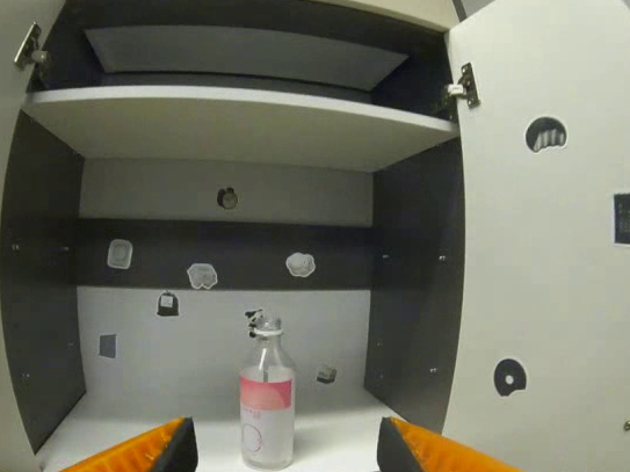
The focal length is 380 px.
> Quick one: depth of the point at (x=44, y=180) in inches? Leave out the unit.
13.9
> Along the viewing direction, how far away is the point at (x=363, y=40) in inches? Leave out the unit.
17.6
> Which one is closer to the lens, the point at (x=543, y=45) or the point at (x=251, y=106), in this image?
point at (x=543, y=45)
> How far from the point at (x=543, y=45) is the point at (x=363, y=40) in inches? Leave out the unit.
10.4
